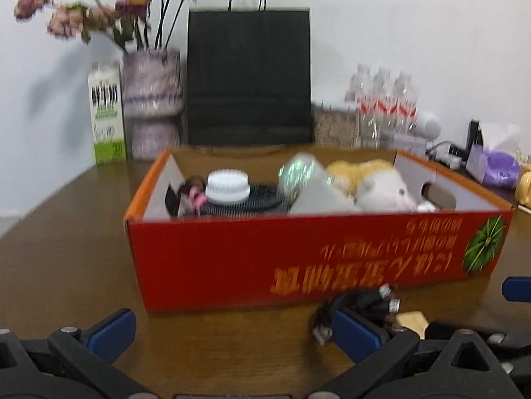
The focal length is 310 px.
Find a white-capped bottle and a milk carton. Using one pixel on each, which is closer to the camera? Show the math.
White-capped bottle: at (227, 185), depth ≈ 27.8 cm
Milk carton: at (107, 112), depth ≈ 61.4 cm
Compare the depths: 27.8 < 61.4
Closer to the camera: white-capped bottle
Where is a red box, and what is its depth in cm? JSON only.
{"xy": [303, 255], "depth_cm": 19.3}
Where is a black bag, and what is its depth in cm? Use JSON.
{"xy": [249, 77], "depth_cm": 58.2}
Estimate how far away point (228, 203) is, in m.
0.278
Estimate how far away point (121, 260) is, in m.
0.280
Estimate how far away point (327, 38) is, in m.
0.630
